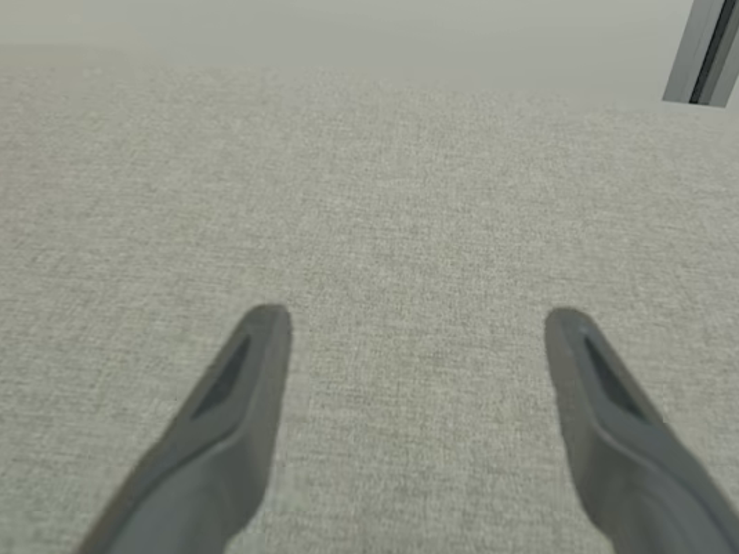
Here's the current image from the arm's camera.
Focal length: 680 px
Going by depth from the camera, is point column 404, row 18 the nearer one relative to point column 261, row 361? (Y/N) N
does point column 641, row 181 sit further than 40 centimeters away from the lens
(Y/N) N
Which lies at a shorter distance from the camera: point column 608, row 224 or point column 497, row 470? point column 497, row 470
